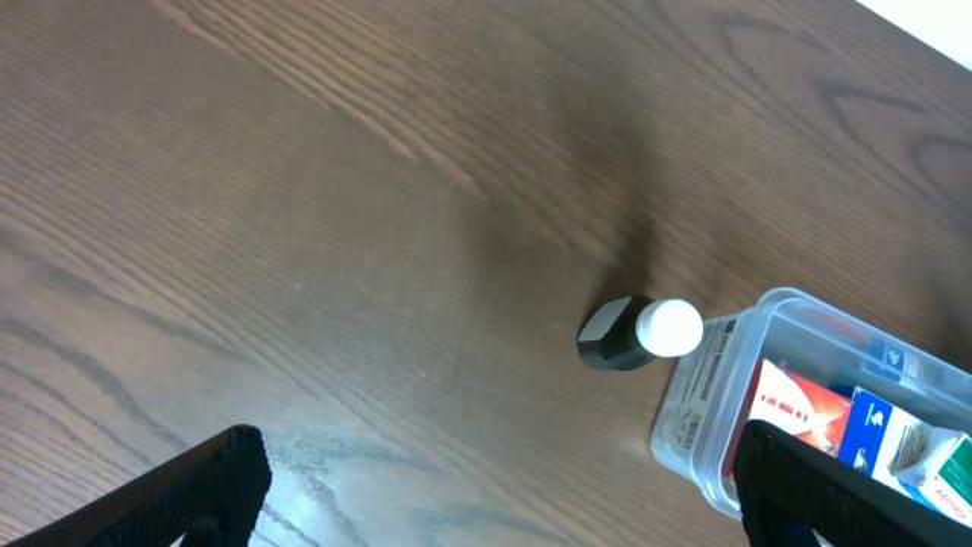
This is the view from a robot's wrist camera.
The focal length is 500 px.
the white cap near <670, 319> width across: 3.4 centimeters
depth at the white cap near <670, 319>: 25.7 centimeters
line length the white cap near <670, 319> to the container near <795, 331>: 12.2 centimeters
